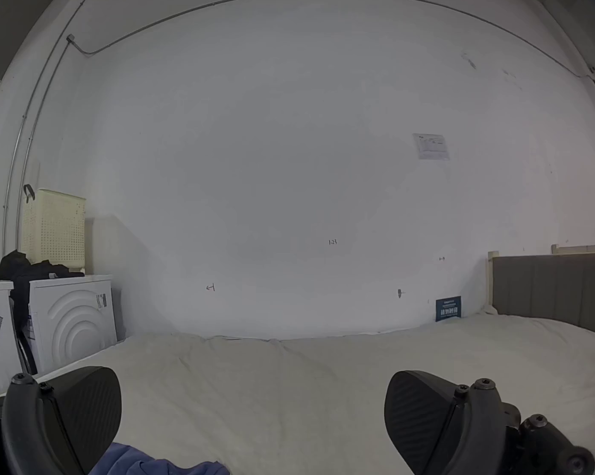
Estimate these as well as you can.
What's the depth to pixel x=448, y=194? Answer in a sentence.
The depth of pixel x=448, y=194 is 1237 mm.

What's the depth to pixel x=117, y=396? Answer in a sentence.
The depth of pixel x=117, y=396 is 64 mm.

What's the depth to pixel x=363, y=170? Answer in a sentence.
The depth of pixel x=363, y=170 is 1253 mm.

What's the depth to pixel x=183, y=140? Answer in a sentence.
The depth of pixel x=183, y=140 is 1286 mm.

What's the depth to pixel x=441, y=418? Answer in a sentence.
The depth of pixel x=441, y=418 is 53 mm.

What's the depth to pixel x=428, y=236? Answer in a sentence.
The depth of pixel x=428, y=236 is 1215 mm.

